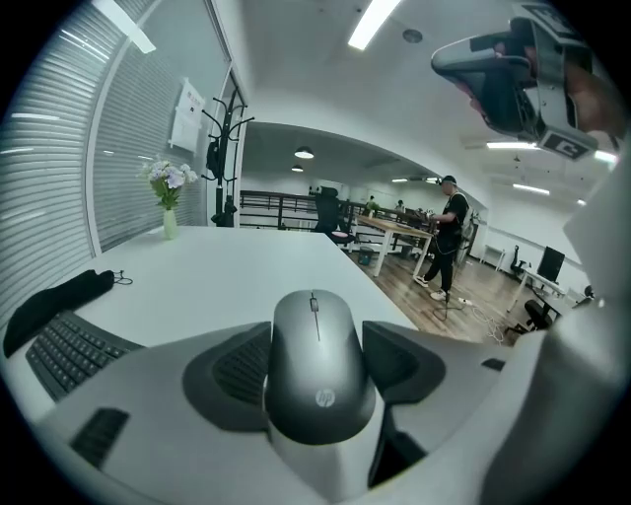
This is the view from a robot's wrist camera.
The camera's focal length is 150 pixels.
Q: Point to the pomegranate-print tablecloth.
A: can't see any pomegranate-print tablecloth
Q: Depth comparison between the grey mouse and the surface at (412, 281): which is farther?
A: surface at (412, 281)
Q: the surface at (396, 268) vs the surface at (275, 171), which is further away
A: surface at (275, 171)
